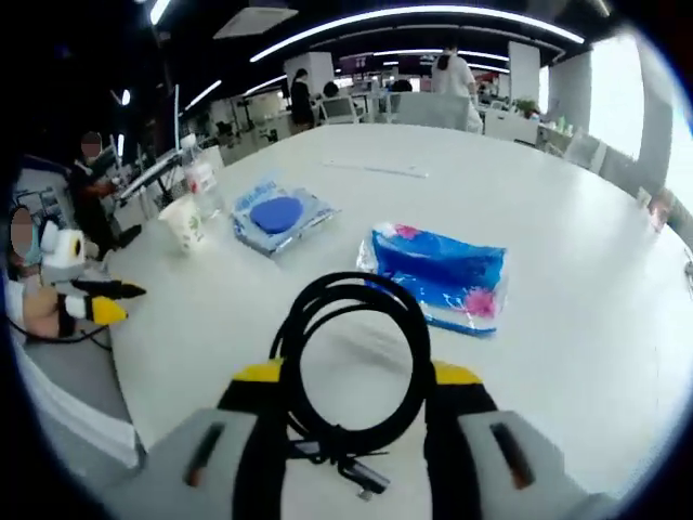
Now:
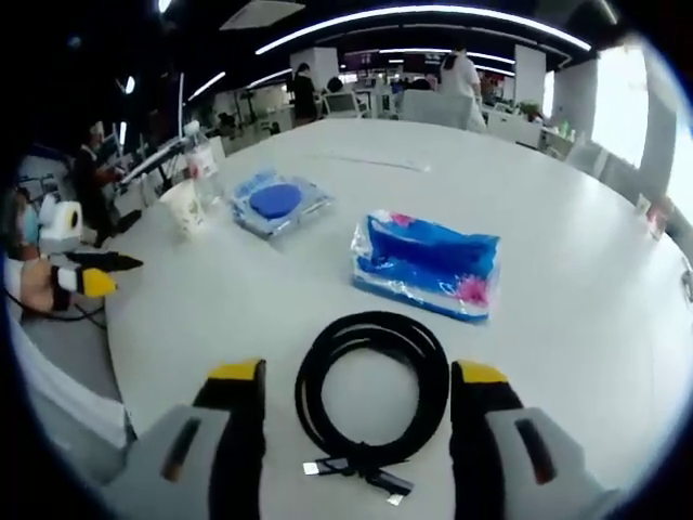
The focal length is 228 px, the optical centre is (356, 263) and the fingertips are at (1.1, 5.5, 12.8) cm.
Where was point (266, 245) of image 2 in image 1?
[269, 262]
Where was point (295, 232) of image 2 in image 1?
[298, 247]
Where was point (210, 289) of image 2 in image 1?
[214, 309]
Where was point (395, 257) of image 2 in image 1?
[402, 272]
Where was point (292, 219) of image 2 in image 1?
[294, 235]
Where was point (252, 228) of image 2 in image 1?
[254, 244]
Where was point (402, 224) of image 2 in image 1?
[407, 237]
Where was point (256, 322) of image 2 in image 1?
[262, 342]
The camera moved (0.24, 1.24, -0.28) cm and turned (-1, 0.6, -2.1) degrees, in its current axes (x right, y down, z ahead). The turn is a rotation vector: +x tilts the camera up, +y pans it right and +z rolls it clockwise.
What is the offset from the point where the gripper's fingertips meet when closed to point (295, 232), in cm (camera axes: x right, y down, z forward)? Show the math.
Match in image 1: (298, 247)
Lens distortion: small
Corrected for the turn = (298, 247) rotated by (1, -0.6, 2.1) degrees = (296, 241)
Parallax in y = 241 - 232 = 9 px, too small to triangulate
Depth by eye ≈ 28.0 cm
Right of the camera ≈ -7.7 cm
Down from the camera ≈ -4.0 cm
Offset = (right, down, depth) - fingertips = (-7.7, -4.0, 28.0) - (1.1, 5.5, 12.8) = (-8.8, -9.5, 15.2) cm
Between the fingers? no
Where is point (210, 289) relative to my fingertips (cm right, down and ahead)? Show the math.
Match in image 1: (214, 309)
Lens distortion: too large to triangulate
Depth by eye ≈ 21.9 cm
Right of the camera ≈ -16.5 cm
Down from the camera ≈ 3.0 cm
Offset = (right, down, depth) - fingertips = (-16.5, 3.0, 21.9) - (1.1, 5.5, 12.8) = (-17.6, -2.5, 9.1) cm
Between the fingers? no
